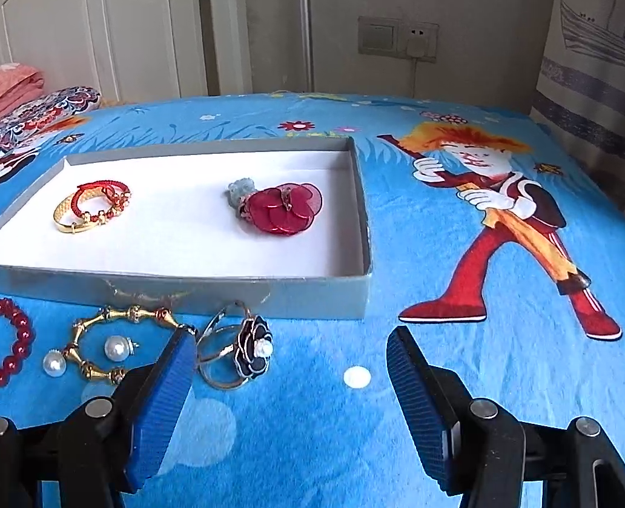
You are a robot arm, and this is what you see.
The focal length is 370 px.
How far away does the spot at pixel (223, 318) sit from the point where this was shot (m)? It's about 0.199 m away.
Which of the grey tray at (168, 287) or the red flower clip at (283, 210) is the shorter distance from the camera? The grey tray is nearer the lens.
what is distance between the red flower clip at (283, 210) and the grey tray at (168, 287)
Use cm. Approximately 9.2 cm.
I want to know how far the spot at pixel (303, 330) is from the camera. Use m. 0.196 m from the camera.
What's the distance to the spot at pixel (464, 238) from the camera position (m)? 0.253 m, roughly.
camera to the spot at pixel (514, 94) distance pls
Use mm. Around 698 mm.
